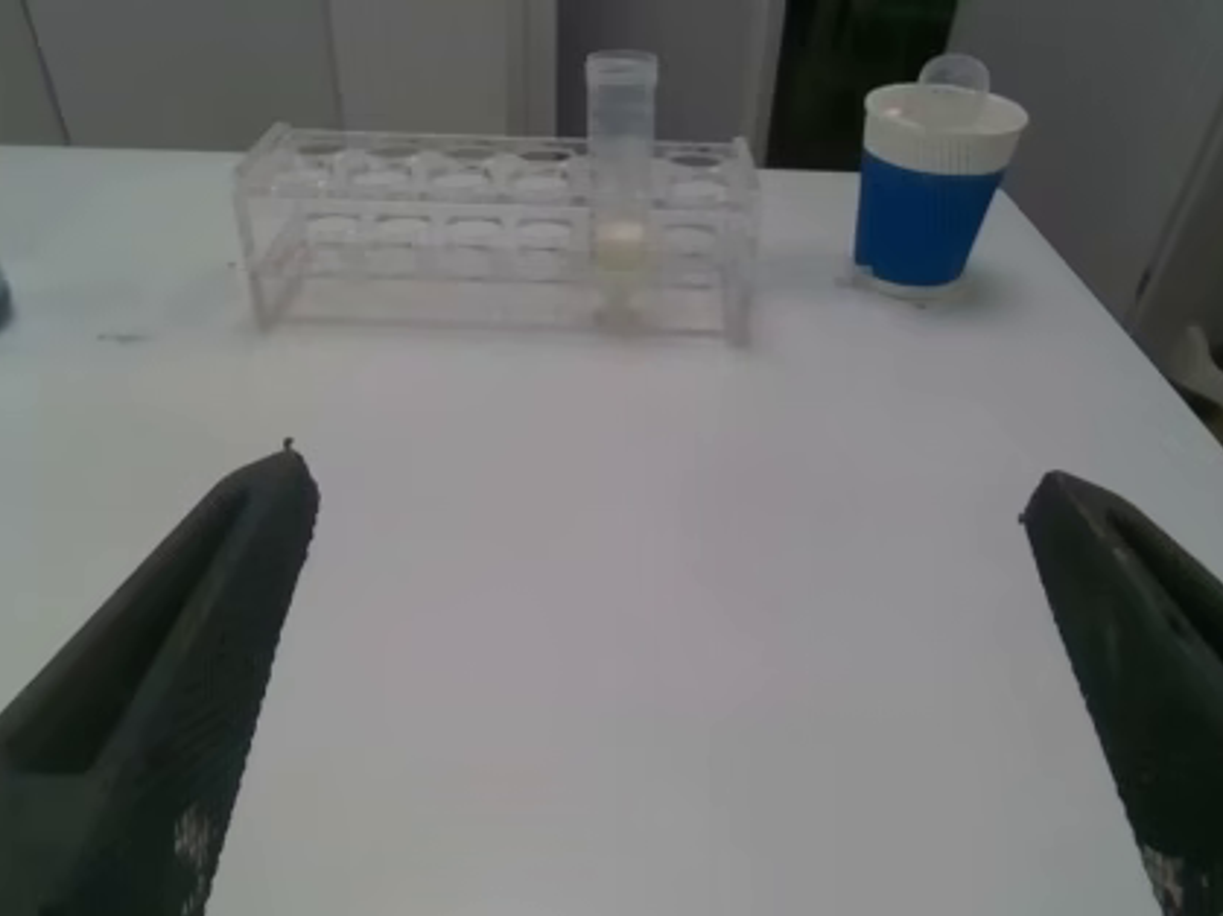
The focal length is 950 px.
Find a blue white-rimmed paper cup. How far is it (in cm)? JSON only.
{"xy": [932, 170], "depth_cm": 45.4}
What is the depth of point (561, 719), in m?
0.283
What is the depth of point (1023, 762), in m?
0.275
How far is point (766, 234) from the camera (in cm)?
55.4
